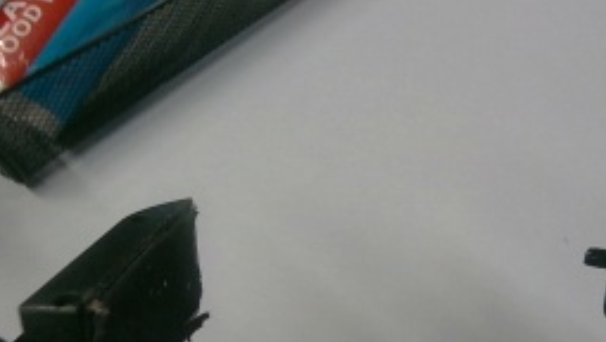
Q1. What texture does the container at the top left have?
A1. Black mesh

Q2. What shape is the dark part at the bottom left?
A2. It is a blocky wedge with an angled top.

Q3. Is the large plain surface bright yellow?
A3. No, the large plain surface is whitish grey.

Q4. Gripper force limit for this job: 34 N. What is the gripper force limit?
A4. 34 N

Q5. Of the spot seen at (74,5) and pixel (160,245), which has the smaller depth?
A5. Pixel (160,245).

